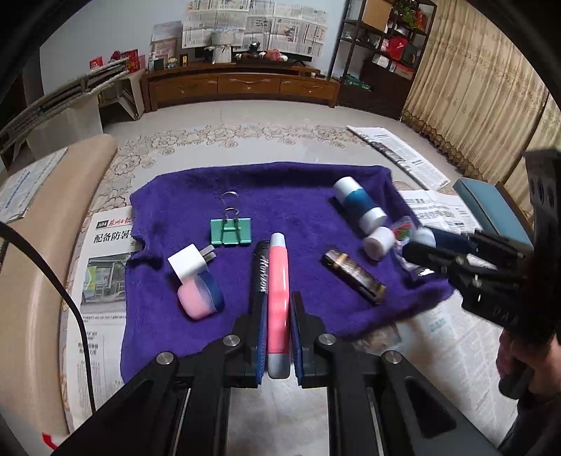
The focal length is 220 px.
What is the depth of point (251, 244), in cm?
22.6
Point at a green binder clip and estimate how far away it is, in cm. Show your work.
Location: (227, 232)
Edge pixels: (210, 226), (250, 225)
Size in the image = sqrt((250 - 210)^2 + (226 - 225)^2) = 40 px
True size: about 4.1 cm
Distance = focal length * true size / size in the image = 220 * 4.1 / 40 = 22.5 cm
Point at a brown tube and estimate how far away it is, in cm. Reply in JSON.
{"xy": [336, 260], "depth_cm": 21.6}
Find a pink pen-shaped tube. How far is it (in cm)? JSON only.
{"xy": [279, 293], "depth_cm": 11.5}
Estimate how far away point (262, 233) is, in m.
0.236
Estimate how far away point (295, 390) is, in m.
0.150
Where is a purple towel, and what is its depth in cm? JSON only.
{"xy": [289, 198], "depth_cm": 27.6}
